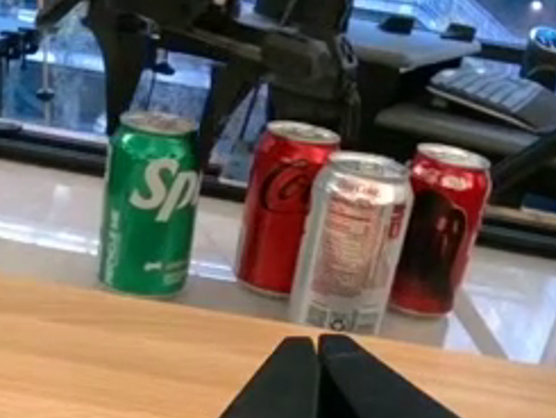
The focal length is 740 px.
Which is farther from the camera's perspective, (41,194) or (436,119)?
(436,119)

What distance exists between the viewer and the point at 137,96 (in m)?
0.50

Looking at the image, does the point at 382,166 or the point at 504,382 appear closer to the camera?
the point at 504,382

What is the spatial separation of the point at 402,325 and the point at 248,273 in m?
0.12

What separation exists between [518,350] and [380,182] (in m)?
0.19

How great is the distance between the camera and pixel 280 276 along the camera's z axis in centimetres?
56.0

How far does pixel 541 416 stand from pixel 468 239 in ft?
0.70

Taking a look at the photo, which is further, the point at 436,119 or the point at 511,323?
the point at 436,119

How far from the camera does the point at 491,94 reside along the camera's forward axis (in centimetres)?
110.4

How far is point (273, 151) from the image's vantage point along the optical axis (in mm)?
538

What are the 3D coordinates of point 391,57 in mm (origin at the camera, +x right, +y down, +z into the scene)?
(162, -217, 1090)

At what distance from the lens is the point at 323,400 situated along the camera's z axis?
3.39 inches

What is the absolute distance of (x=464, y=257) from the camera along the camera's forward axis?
572mm

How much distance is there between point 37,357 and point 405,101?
2.796 ft

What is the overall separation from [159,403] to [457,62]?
3.490ft

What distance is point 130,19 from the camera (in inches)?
18.42

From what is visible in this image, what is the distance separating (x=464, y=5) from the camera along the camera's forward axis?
3.21 m

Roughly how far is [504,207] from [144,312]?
581 millimetres

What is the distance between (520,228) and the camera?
833 mm

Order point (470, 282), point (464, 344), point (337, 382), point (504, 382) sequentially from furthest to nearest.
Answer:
point (470, 282)
point (464, 344)
point (504, 382)
point (337, 382)

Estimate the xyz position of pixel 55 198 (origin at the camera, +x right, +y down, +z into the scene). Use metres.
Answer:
(-0.218, -0.010, 0.705)

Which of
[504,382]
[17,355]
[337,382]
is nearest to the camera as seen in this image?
[337,382]

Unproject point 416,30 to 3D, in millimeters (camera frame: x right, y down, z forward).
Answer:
(260, -337, 1434)
